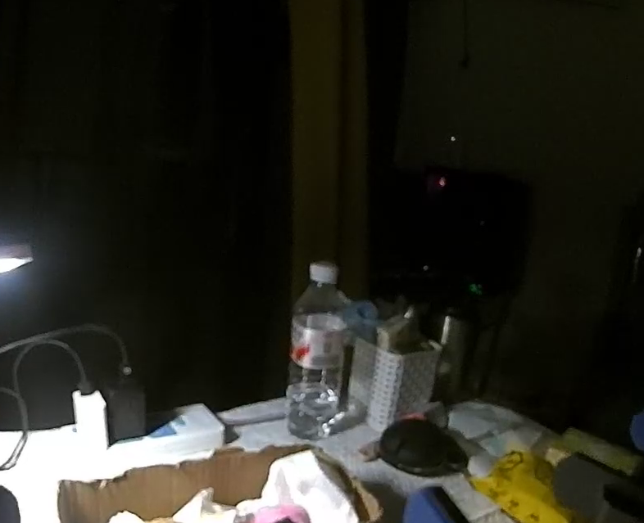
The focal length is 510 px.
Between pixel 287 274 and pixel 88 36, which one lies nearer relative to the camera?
pixel 88 36

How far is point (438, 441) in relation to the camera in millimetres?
572

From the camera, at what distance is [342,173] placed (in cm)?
123.0

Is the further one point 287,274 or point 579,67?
point 579,67

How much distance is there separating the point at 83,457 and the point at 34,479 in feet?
0.201

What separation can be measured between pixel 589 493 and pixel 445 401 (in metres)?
0.625

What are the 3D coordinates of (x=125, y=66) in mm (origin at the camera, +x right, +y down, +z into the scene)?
(-335, -372, 826)

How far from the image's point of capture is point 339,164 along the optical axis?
1.221 metres

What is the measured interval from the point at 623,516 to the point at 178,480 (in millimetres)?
392

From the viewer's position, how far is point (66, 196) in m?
0.739

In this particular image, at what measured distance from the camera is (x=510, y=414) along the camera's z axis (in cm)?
65.8

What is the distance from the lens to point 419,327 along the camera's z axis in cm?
74.1

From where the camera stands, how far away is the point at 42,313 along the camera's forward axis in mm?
694

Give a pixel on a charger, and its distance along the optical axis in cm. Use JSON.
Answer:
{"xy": [94, 416], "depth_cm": 46.6}

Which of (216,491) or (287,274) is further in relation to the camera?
(287,274)

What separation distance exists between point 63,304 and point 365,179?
31.29 inches

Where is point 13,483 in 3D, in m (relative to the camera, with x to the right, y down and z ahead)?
(-0.319, 0.228, 0.415)

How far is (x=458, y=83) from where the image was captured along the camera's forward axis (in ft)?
6.218
